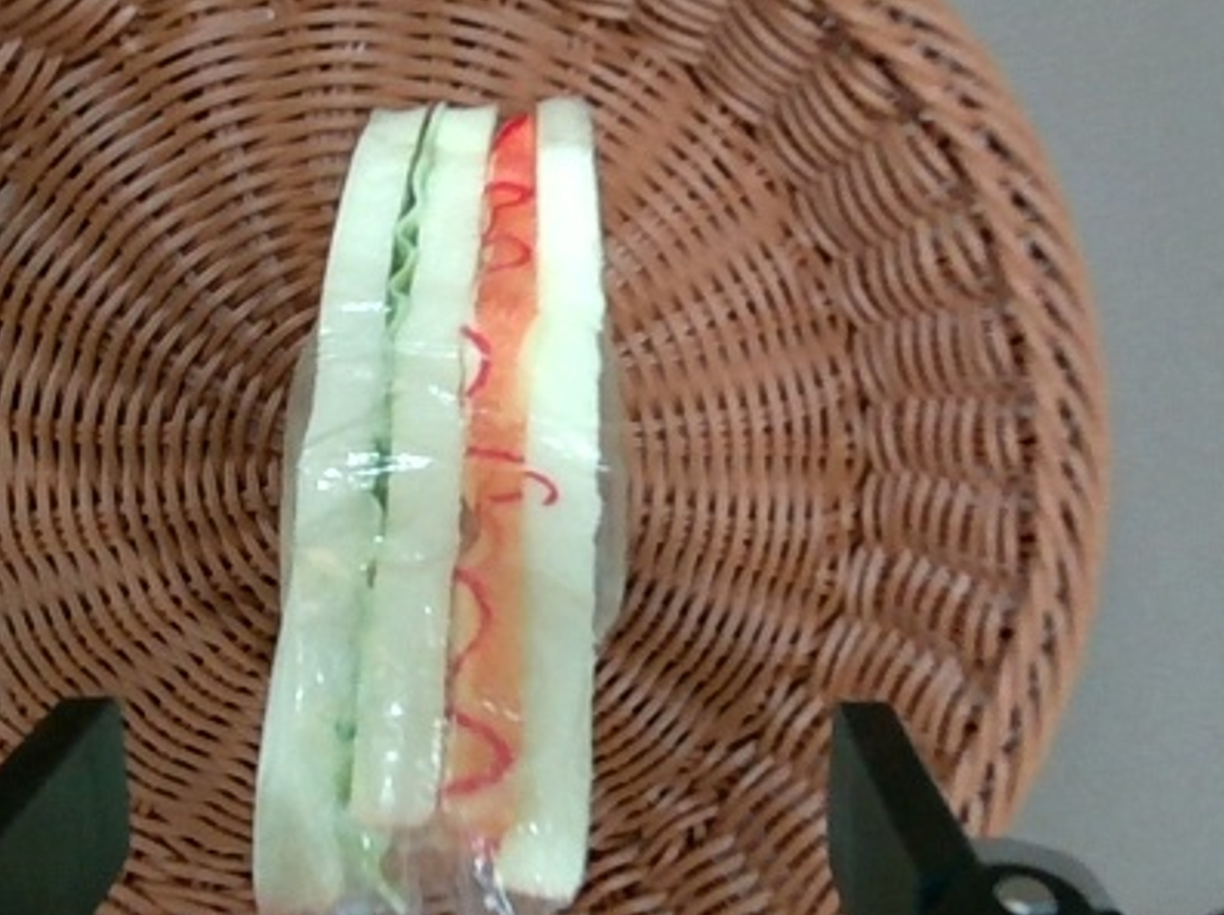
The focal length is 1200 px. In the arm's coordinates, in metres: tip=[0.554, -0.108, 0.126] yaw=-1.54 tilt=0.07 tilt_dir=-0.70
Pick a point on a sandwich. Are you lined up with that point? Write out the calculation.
Sandwich: at (442, 537)
Spot straight below the gripper: (488, 690)
Gap right in the picture ≈ -0.007 m
Gap up in the picture ≈ 0.018 m
Picture right, in the arm's axes = (cos(yaw), sin(yaw)) = (cos(-1.54), sin(-1.54)) = (0.031, -1.000)
Picture up, in the arm's axes = (-sin(yaw), cos(yaw)) = (1.000, 0.031)
Move = gap right * picture right + gap up * picture up = -0.007 * (0.031, -1.000) + 0.018 * (1.000, 0.031) = (0.018, 0.008) m
Target = tip + move = (0.554, -0.108) + (0.018, 0.008) = (0.572, -0.100) m
Distance to move = sqrt(0.018^2 + 0.008^2) = 0.01970 m
Lined up (within 0.02 m)? 0.01970 < 0.02, so yes
